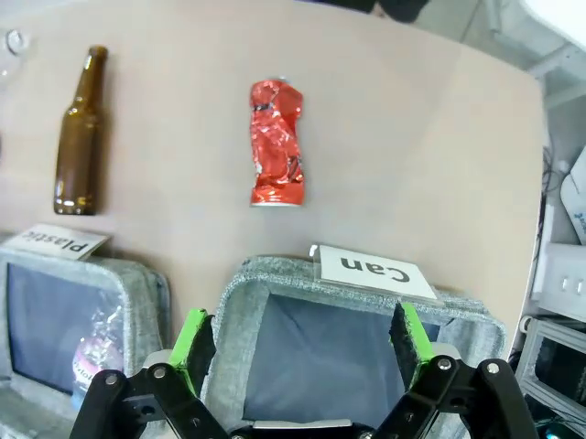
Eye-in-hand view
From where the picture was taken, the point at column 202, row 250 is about 13.5 in away.
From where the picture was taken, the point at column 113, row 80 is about 13.1 in away.
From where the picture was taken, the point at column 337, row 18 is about 13.5 in away.
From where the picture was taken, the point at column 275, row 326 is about 13.4 in away.
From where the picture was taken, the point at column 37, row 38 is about 12.7 in away.
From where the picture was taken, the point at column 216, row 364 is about 12.9 in away.
